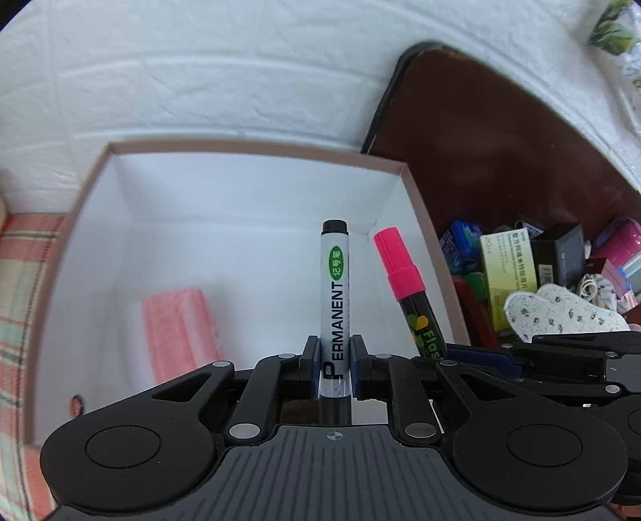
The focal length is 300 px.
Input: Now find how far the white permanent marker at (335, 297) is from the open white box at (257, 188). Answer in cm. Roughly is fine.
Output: I'd say 20 centimeters.
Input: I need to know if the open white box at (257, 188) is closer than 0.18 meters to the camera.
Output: no
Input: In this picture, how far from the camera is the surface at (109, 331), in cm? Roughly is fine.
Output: Roughly 23 centimeters.
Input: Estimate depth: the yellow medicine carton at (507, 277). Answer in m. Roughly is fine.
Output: It's about 0.32 meters away.
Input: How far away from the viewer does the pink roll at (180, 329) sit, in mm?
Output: It's 230 millimeters away.
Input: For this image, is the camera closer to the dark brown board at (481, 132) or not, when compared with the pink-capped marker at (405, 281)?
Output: no
